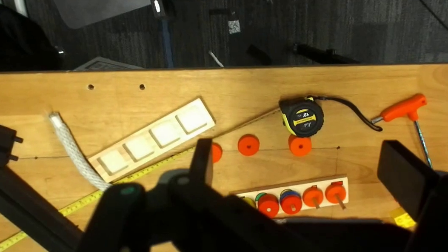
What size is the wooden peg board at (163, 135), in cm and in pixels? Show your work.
Physical size ≈ 21.8 cm
Edge pixels: (97, 172), (208, 111)
Size in pixels = √((208 − 97)² + (172 − 111)²) = 127 px
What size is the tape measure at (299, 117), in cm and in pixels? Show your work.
Physical size ≈ 6.4 cm
Edge pixels: (283, 120), (323, 114)
Size in pixels = √((323 − 283)² + (120 − 114)²) = 40 px
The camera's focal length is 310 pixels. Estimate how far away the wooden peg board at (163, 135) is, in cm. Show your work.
Distance from the camera = focal length × physical size ÷ size in pixels = 310 × 21.8 ÷ 127 = 53.2 cm
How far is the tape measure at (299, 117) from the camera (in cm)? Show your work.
Distance from the camera = focal length × physical size ÷ size in pixels = 310 × 6.4 ÷ 40 = 49.6 cm
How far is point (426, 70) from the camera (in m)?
0.507
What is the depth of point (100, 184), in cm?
52.8
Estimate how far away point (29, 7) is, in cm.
128.1
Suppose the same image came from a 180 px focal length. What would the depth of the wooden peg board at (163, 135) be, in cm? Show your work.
Distance from the camera = focal length × physical size ÷ size in pixels = 180 × 21.8 ÷ 127 = 30.9 cm
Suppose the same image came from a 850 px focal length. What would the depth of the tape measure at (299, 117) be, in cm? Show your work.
Distance from the camera = focal length × physical size ÷ size in pixels = 850 × 6.4 ÷ 40 = 136.0 cm
